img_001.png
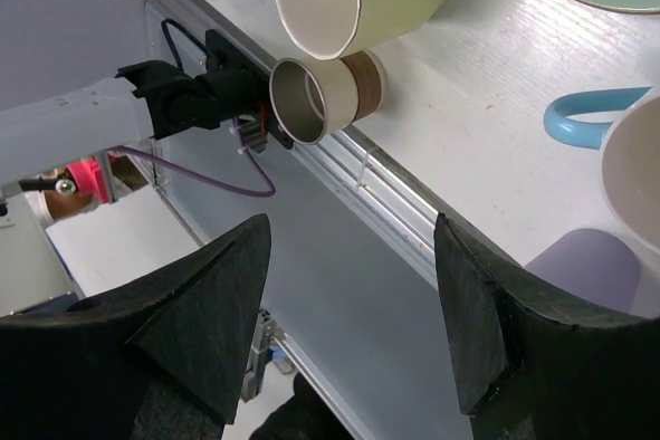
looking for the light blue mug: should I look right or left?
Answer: Right
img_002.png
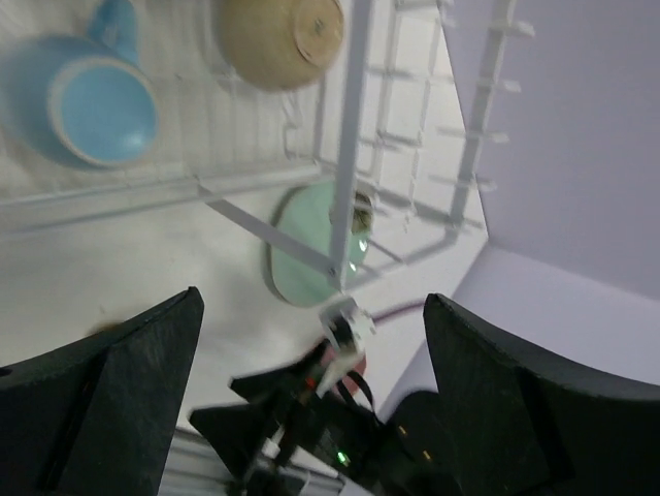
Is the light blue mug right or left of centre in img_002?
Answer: Left
